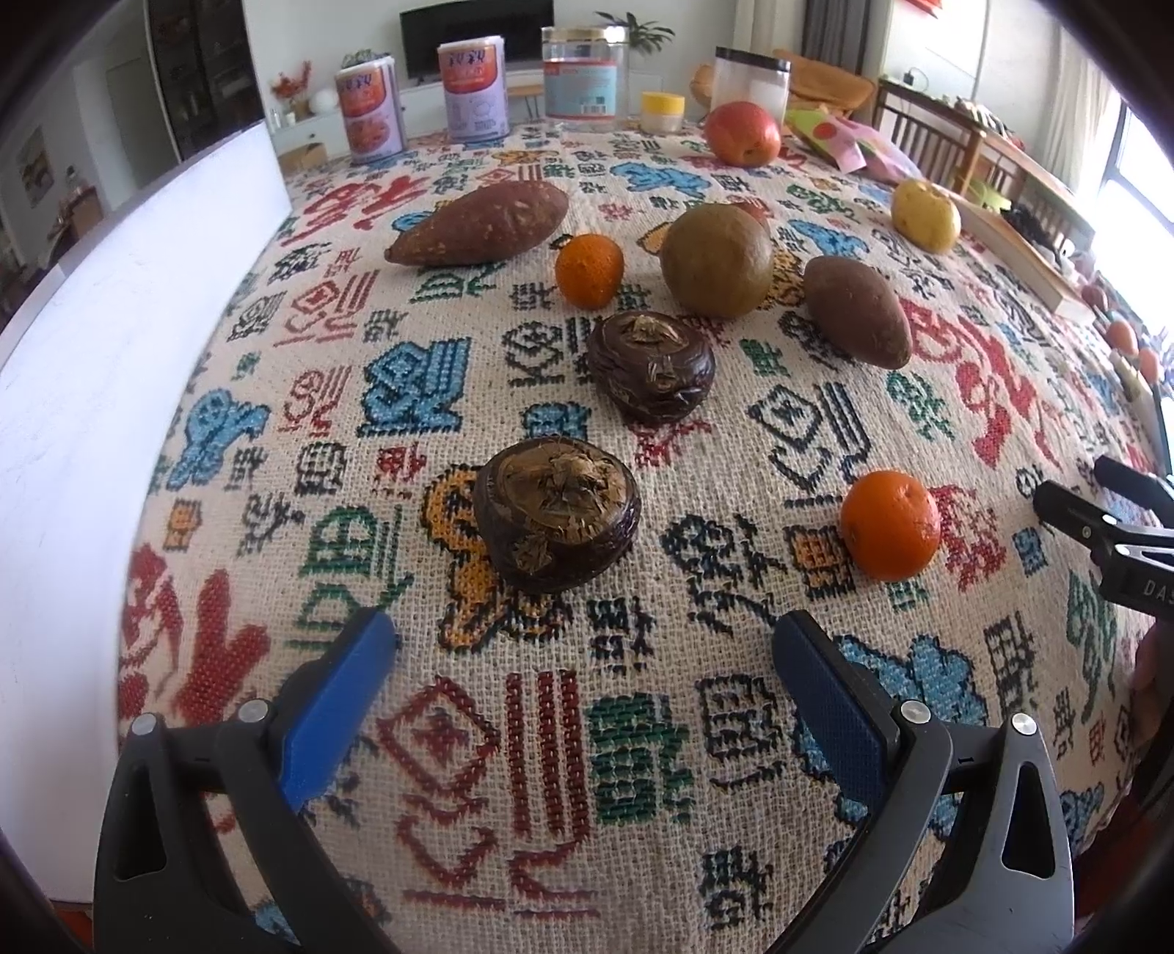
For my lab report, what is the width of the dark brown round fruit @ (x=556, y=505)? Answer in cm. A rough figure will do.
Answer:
Approximately 4 centimeters.
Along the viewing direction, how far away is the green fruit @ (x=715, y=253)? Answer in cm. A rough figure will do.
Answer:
It's roughly 15 centimeters from the lens.
